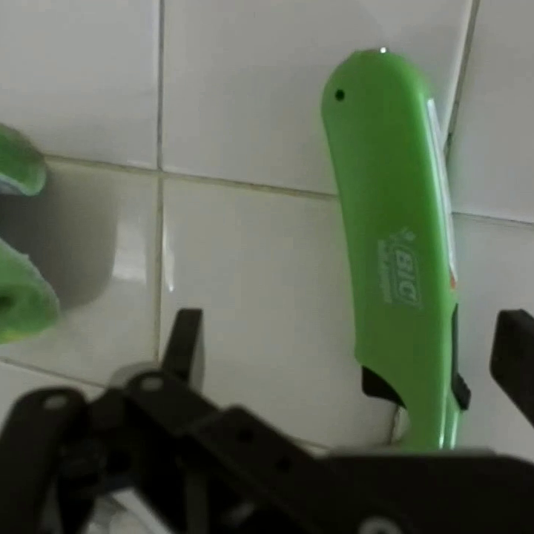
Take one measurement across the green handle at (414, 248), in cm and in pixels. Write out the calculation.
True size ~ 3.5 cm
Edge pixels: (348, 257), (454, 243)
Apparent size = sqrt((454 - 348)**2 + (257 - 243)**2) = 107 px
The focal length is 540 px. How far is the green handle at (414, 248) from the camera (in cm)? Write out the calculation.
Depth = focal length * true size / apparent size = 540 * 3.5 / 107 = 17.7 cm
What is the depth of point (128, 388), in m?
0.114
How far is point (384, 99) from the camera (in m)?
0.170
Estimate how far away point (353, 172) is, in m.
0.182
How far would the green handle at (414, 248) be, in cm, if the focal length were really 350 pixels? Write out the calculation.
Depth = focal length * true size / apparent size = 350 * 3.5 / 107 = 11.4 cm
